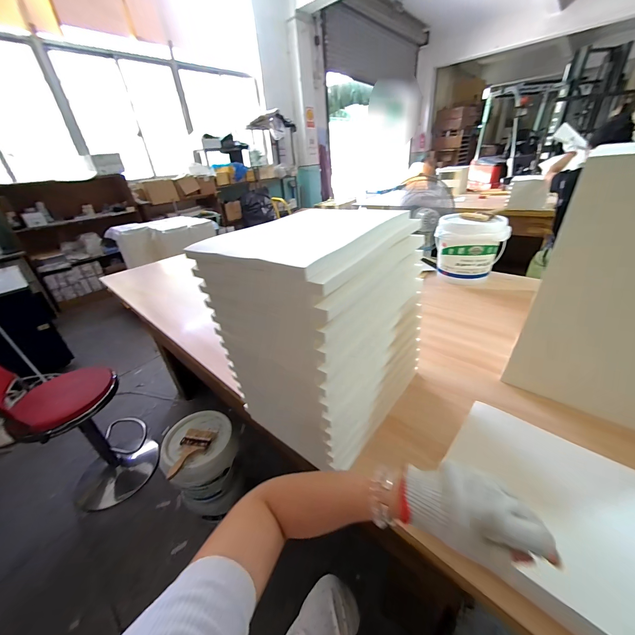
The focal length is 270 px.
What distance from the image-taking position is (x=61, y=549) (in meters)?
1.135

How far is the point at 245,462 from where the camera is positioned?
4.962 ft

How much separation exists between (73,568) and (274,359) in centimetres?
129.7

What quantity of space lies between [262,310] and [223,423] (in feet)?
2.296

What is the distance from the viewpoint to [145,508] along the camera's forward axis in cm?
122.9

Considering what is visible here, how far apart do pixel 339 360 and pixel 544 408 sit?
0.548 m

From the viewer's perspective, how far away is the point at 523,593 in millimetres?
366

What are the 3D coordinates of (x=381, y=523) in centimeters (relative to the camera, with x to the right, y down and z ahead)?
(7.5, 24.1, 31.9)

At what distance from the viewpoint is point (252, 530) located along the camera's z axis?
1.039ft

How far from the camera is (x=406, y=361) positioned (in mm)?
646

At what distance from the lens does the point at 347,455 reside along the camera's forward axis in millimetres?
527

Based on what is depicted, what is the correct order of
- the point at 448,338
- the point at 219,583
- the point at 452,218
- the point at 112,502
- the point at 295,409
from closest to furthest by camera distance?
the point at 219,583 → the point at 295,409 → the point at 448,338 → the point at 452,218 → the point at 112,502

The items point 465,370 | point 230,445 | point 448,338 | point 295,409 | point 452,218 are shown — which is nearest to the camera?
point 295,409

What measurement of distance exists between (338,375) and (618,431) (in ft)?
1.980

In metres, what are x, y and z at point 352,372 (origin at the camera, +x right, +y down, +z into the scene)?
(0.059, 0.093, 0.461)

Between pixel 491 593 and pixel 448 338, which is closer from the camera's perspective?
pixel 491 593

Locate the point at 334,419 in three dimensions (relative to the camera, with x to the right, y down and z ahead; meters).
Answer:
(0.029, 0.167, 0.448)

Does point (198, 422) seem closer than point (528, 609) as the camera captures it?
No

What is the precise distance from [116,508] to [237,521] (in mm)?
1409

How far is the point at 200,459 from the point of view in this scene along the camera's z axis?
0.952 m

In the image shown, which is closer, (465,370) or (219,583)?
(219,583)

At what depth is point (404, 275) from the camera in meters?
0.547

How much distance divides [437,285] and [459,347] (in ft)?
1.769
